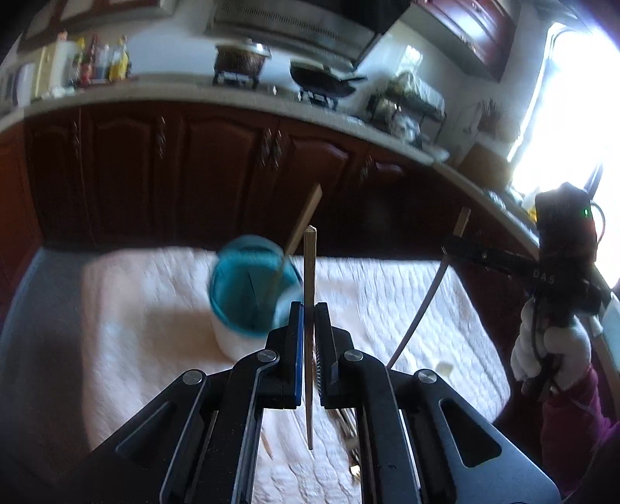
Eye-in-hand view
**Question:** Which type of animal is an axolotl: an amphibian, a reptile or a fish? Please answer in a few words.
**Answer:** An amphibian

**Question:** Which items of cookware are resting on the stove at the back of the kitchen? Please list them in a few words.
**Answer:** A lidded pot and a dark pan

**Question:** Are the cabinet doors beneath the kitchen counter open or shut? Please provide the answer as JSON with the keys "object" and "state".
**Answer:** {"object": "cabinet doors", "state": "shut"}

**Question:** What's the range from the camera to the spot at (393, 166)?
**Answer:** 40.3 in

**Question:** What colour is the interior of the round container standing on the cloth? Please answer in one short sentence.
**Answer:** The interior of the container is teal.

